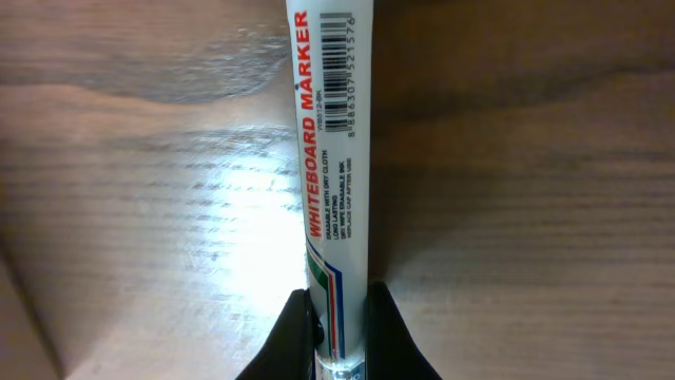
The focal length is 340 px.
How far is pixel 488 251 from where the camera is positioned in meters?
0.09

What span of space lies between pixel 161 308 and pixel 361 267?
0.267 ft

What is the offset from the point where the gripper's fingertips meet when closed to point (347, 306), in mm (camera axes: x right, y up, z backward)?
(3, 8, 16)

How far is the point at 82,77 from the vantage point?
86 mm

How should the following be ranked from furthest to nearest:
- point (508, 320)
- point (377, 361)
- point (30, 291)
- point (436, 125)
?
point (30, 291) > point (508, 320) > point (436, 125) > point (377, 361)

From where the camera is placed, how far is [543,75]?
0.240ft

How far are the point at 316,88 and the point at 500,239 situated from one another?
0.210 ft

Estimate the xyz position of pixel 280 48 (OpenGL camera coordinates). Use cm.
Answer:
(-1.2, 3.2, -7.8)

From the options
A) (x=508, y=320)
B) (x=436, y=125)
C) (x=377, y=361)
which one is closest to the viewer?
(x=377, y=361)

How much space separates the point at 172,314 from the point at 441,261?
0.09 m

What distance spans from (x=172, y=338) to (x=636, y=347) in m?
0.15

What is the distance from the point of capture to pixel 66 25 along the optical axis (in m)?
0.08

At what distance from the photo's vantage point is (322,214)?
7.1 cm

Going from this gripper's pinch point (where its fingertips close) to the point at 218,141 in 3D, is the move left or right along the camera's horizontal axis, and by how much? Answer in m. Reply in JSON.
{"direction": "left", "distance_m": 0.030}

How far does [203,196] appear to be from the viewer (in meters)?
0.10

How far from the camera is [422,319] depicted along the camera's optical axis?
106mm

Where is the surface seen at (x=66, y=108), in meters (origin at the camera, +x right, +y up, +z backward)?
(-0.071, 0.021, -0.090)

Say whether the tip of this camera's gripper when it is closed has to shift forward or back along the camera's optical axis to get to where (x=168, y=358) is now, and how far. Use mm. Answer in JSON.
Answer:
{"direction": "forward", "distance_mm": 34}

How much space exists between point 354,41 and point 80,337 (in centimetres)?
14.8

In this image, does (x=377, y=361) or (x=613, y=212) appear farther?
(x=613, y=212)

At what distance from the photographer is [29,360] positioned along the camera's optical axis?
0.13 meters

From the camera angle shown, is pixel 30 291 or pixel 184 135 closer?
pixel 184 135

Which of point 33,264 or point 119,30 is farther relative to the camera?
point 33,264

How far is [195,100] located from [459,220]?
0.07 metres

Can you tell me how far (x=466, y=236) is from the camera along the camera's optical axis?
92 millimetres

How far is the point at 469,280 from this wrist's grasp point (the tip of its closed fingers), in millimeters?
40

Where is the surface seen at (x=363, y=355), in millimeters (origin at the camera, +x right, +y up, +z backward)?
(7, -41, -83)
